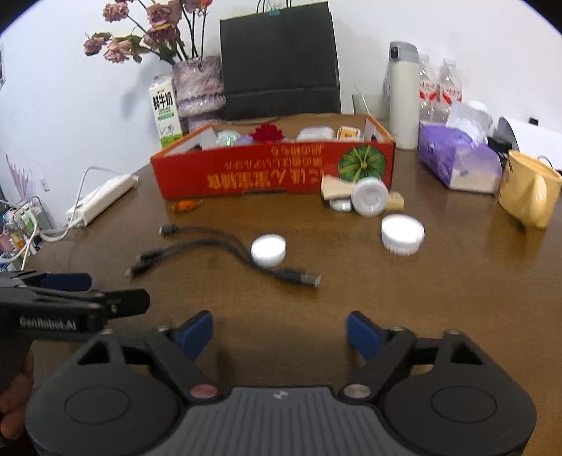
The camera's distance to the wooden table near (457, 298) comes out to 0.17 m.
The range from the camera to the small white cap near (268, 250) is 0.23 m.
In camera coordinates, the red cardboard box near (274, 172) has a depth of 0.31 m.
